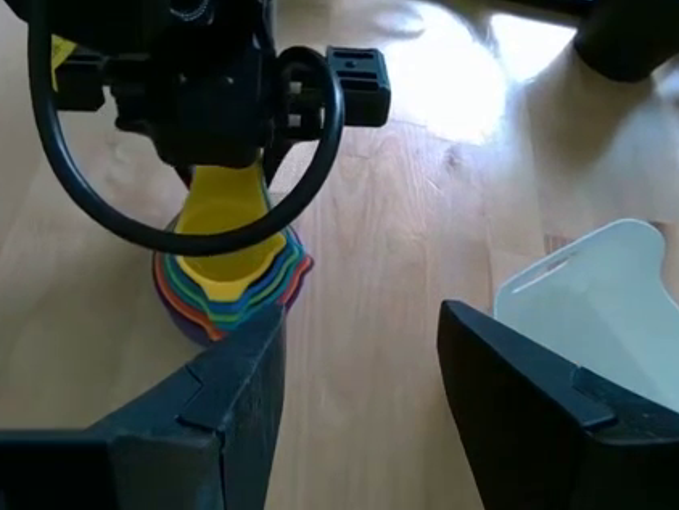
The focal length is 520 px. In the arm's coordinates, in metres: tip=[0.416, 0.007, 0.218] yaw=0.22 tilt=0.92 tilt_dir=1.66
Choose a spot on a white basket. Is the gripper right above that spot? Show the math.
White basket: at (634, 327)
Spot straight below the gripper: (275, 479)
Gap right in the picture ≈ 0.240 m
Gap up in the picture ≈ 0.095 m
Picture right, in the arm's axes = (cos(yaw), sin(yaw)) = (cos(0.22), sin(0.22)) = (0.976, 0.218)
Picture up, in the arm's axes = (-sin(yaw), cos(yaw)) = (-0.218, 0.976)
Move = gap right * picture right + gap up * picture up = 0.240 * (0.976, 0.218) + 0.095 * (-0.218, 0.976) = (0.214, 0.145) m
Target = tip + move = (0.416, 0.007) + (0.214, 0.145) = (0.630, 0.152) m
Length of the move = sqrt(0.214^2 + 0.145^2) = 0.258 m
Lined up (within 0.02 m)? 0.258 >= 0.02, so no
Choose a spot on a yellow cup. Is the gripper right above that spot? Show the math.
Yellow cup: at (222, 267)
Spot straight below the gripper: (275, 479)
Gap right in the picture ≈ -0.036 m
Gap up in the picture ≈ 0.089 m
Picture right, in the arm's axes = (cos(yaw), sin(yaw)) = (cos(0.22), sin(0.22)) = (0.976, 0.218)
Picture up, in the arm's axes = (-sin(yaw), cos(yaw)) = (-0.218, 0.976)
Move = gap right * picture right + gap up * picture up = -0.036 * (0.976, 0.218) + 0.089 * (-0.218, 0.976) = (-0.055, 0.079) m
Target = tip + move = (0.416, 0.007) + (-0.055, 0.079) = (0.361, 0.086) m
Length of the move = sqrt((-0.055)^2 + 0.079^2) = 0.096 m
Lined up (within 0.02 m)? 0.096 >= 0.02, so no
